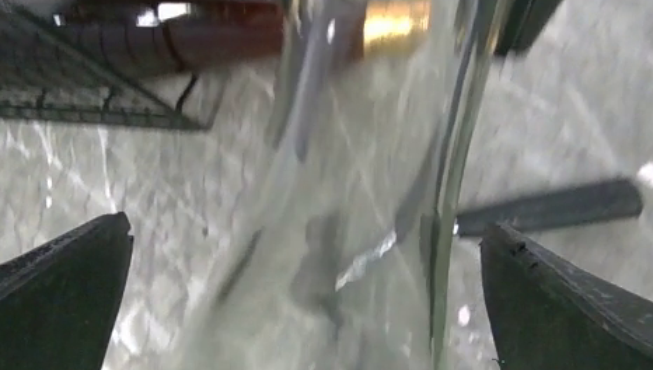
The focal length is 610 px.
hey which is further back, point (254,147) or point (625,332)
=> point (254,147)
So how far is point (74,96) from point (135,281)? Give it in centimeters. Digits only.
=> 11.0
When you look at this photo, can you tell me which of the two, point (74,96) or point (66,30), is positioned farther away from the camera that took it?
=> point (74,96)
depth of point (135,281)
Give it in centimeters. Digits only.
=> 31.3
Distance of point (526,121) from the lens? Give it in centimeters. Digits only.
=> 29.0
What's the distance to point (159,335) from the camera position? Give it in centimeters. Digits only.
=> 30.4
